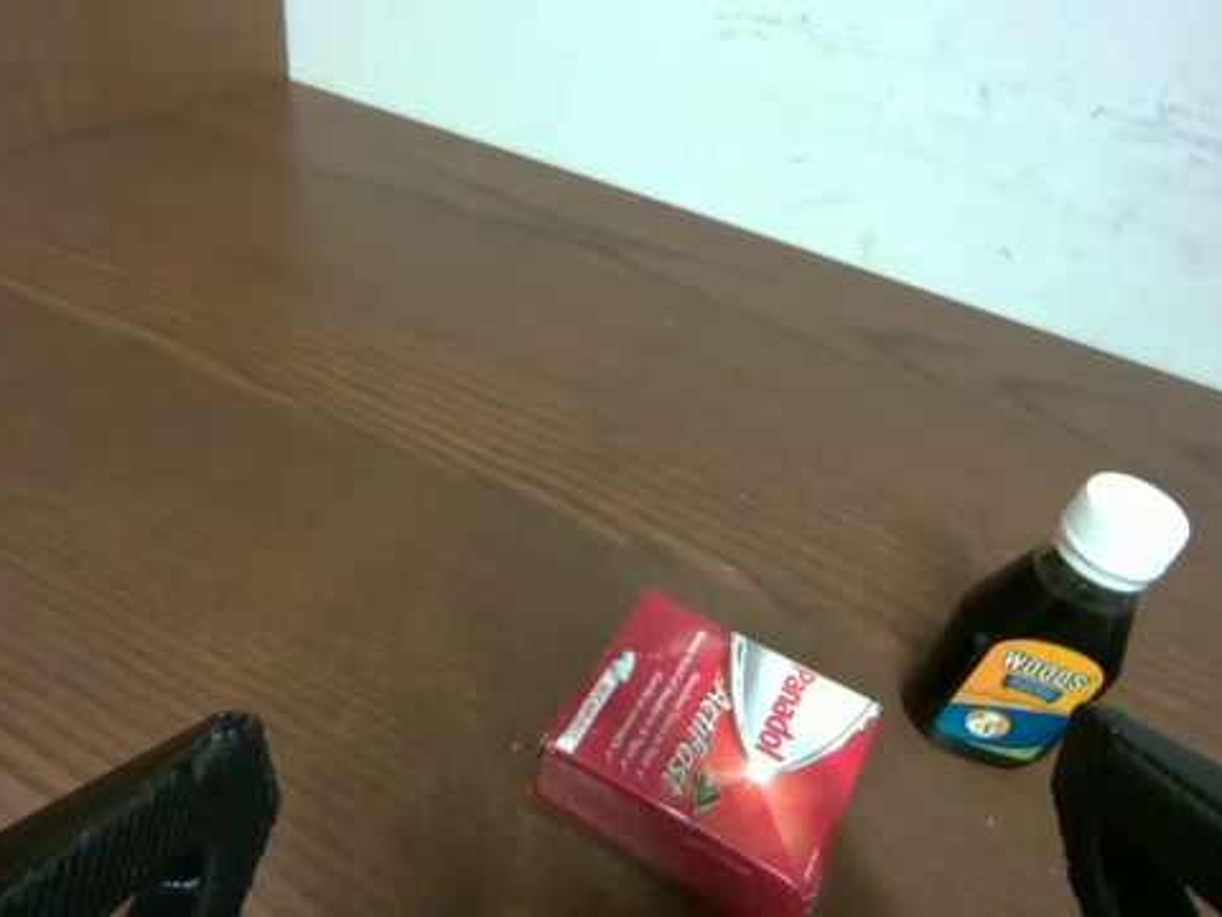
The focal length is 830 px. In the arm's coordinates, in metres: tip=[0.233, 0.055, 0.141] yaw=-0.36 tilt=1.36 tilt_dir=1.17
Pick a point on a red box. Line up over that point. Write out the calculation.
Red box: pixel (703, 747)
Spot straight below the gripper: below the image
Error right in the image: about 0.044 m
Error up in the image: about 0.083 m
Image right, in the arm's axes = (cos(yaw), sin(yaw)) = (cos(-0.36), sin(-0.36)) = (0.936, -0.352)
Image up, in the arm's axes = (-sin(yaw), cos(yaw)) = (0.352, 0.936)
Move = error right * image right + error up * image up = 0.044 * (0.936, -0.352) + 0.083 * (0.352, 0.936) = (0.070, 0.062) m
Goal = tip + move = (0.233, 0.055) + (0.070, 0.062) = (0.303, 0.117) m
Length of the move = sqrt(0.070^2 + 0.062^2) = 0.094 m
Lined up before moving (within 0.02 m)? 0.094 >= 0.02, so no
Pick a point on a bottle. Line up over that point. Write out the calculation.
Bottle: pixel (1027, 658)
Spot straight below the gripper: below the image
Error right in the image: about 0.144 m
Error up in the image: about 0.112 m
Image right, in the arm's axes = (cos(yaw), sin(yaw)) = (cos(-0.36), sin(-0.36)) = (0.936, -0.352)
Image up, in the arm's axes = (-sin(yaw), cos(yaw)) = (0.352, 0.936)
Move = error right * image right + error up * image up = 0.144 * (0.936, -0.352) + 0.112 * (0.352, 0.936) = (0.174, 0.054) m
Goal = tip + move = (0.233, 0.055) + (0.174, 0.054) = (0.407, 0.109) m
Length of the move = sqrt(0.174^2 + 0.054^2) = 0.182 m
Lined up before moving (within 0.02 m)? 0.182 >= 0.02, so no
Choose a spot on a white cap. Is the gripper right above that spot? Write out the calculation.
White cap: pixel (1123, 531)
Spot straight below the gripper: below the image
Error right in the image: about 0.147 m
Error up in the image: about 0.116 m
Image right, in the arm's axes = (cos(yaw), sin(yaw)) = (cos(-0.36), sin(-0.36)) = (0.936, -0.352)
Image up, in the arm's axes = (-sin(yaw), cos(yaw)) = (0.352, 0.936)
Move = error right * image right + error up * image up = 0.147 * (0.936, -0.352) + 0.116 * (0.352, 0.936) = (0.178, 0.057) m
Goal = tip + move = (0.233, 0.055) + (0.178, 0.057) = (0.411, 0.112) m
Length of the move = sqrt(0.178^2 + 0.057^2) = 0.187 m
Lined up (within 0.02 m)? 0.187 >= 0.02, so no
